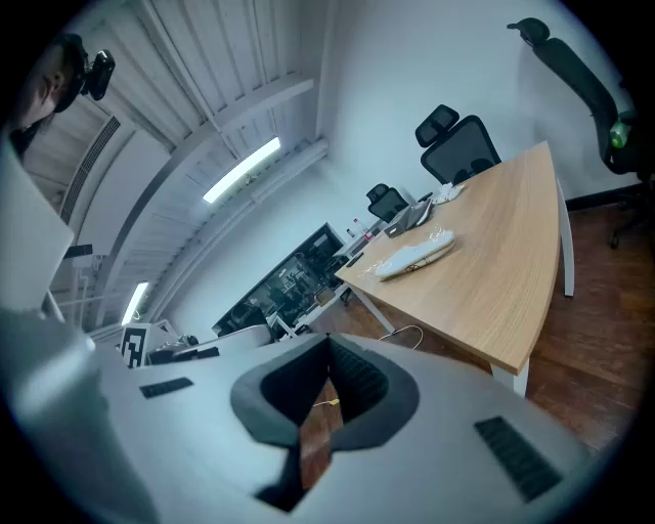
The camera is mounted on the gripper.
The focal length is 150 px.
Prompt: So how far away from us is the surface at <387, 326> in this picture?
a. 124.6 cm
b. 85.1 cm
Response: a. 124.6 cm

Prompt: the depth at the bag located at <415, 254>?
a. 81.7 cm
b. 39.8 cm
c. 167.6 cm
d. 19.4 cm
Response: b. 39.8 cm

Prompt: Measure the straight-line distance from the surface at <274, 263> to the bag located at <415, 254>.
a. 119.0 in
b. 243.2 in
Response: a. 119.0 in

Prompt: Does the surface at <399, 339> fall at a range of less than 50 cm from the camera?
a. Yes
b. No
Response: b. No

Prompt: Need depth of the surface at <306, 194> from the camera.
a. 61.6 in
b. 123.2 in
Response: b. 123.2 in

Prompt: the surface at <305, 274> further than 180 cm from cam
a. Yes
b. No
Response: a. Yes

